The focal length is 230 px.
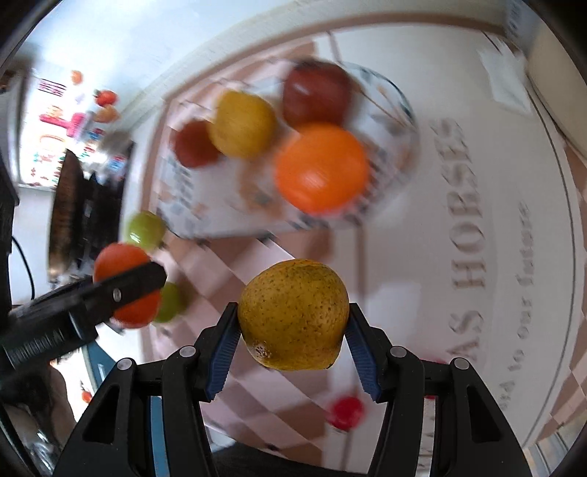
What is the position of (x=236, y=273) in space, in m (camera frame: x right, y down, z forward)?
(-0.054, 0.023, 0.216)

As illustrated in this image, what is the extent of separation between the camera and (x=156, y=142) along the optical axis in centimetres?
31.1

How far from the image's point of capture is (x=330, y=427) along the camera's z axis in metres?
0.165

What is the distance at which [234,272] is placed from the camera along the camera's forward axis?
0.217m

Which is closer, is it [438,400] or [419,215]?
[438,400]

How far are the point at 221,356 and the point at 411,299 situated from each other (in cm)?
13.6

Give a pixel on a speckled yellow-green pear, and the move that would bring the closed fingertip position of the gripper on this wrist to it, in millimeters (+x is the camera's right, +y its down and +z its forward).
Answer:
(294,314), offset (0, -10, -38)

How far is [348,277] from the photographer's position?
0.172 m

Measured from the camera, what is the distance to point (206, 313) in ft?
0.759

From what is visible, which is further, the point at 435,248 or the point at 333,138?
the point at 435,248

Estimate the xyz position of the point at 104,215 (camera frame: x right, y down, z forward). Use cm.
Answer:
(-40.2, -7.2, 36.0)

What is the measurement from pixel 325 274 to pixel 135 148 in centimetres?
48.0

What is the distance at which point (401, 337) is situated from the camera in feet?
0.493

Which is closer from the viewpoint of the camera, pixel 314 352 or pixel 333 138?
pixel 314 352

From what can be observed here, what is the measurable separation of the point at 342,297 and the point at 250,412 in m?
0.201

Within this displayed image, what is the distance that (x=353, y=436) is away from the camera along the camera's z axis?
0.507 ft

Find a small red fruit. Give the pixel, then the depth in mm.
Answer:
[347,411], 141 mm

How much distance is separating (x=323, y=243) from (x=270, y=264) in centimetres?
5.2

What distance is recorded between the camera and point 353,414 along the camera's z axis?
0.455ft
